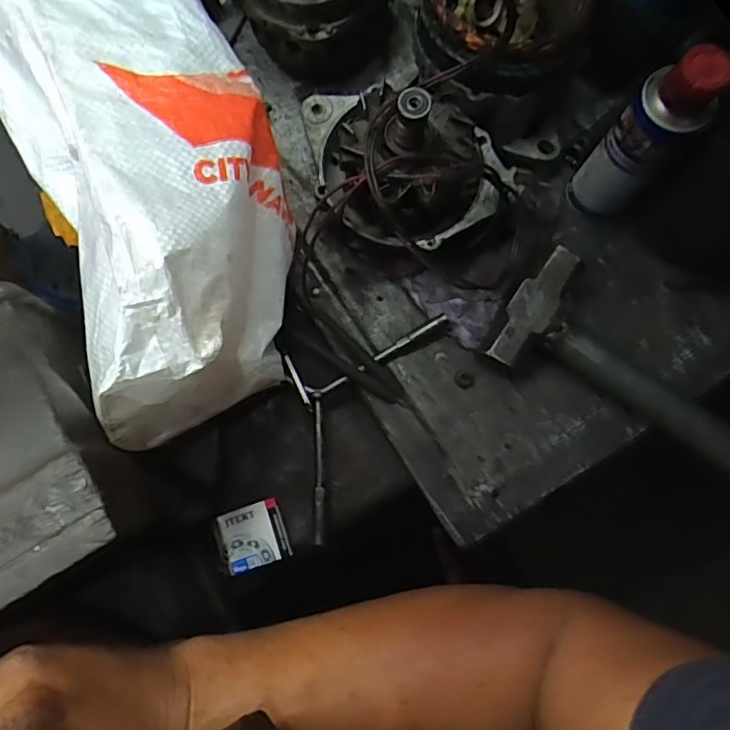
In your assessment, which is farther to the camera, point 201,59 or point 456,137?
point 456,137

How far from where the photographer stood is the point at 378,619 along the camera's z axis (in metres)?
0.34

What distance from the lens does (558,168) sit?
528mm

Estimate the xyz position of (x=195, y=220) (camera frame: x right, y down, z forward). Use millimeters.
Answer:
(-97, -82, 316)

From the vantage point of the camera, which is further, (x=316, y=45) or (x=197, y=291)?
(x=316, y=45)

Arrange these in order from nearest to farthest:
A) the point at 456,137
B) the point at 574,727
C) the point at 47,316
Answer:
the point at 574,727, the point at 47,316, the point at 456,137

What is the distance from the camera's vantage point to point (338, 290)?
513 millimetres

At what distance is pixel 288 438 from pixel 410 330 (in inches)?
5.88

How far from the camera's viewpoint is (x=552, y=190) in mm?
510

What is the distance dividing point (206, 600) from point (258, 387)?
0.17 m

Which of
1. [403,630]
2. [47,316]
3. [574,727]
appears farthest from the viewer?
[47,316]

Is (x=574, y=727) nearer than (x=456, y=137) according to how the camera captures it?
Yes

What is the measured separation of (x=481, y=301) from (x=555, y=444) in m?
0.14

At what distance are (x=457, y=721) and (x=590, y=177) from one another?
0.42 m

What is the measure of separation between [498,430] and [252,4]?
0.41 m

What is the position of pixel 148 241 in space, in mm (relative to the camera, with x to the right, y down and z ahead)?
(-116, -66, 298)

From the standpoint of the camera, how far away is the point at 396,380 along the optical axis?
0.50 meters

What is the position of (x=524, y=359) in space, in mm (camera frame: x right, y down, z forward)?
(136, -4, 483)

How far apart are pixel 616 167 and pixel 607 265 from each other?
0.10m

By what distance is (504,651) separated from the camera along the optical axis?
0.32 meters

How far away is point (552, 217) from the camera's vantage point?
514mm

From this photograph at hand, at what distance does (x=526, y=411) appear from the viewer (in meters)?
0.50

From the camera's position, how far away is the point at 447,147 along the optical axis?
427 millimetres
